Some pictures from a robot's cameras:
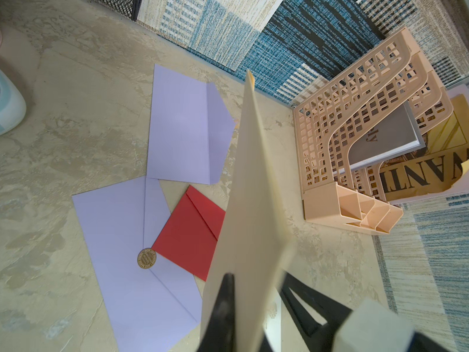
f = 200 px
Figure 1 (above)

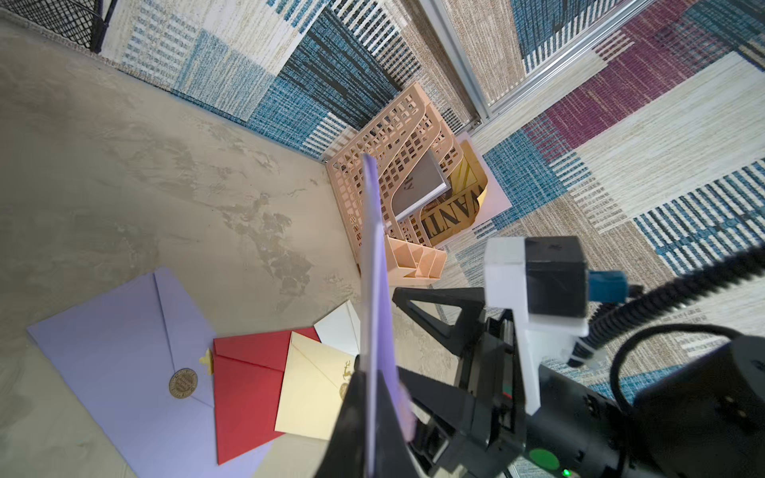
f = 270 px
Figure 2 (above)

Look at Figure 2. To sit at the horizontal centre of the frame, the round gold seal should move right.
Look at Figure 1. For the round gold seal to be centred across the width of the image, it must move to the right.
